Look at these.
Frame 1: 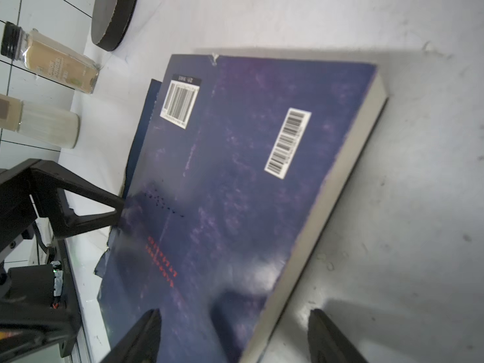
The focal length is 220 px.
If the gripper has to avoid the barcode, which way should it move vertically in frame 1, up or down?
down
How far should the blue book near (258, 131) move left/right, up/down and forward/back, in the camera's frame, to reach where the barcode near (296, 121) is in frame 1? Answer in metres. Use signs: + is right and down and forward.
[0.013, 0.000, -0.012]
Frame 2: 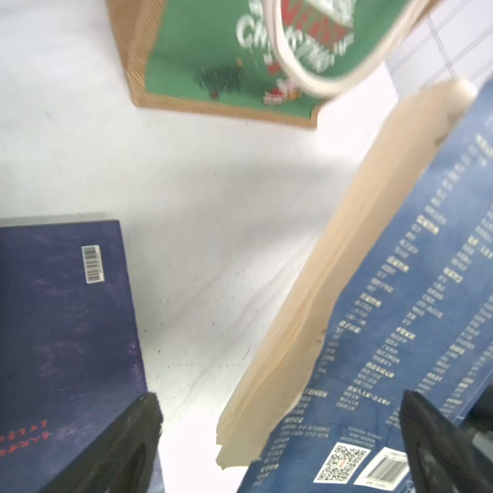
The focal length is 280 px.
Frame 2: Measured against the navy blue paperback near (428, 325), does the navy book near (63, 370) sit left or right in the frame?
left
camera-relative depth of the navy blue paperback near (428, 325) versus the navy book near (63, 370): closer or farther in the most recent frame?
closer
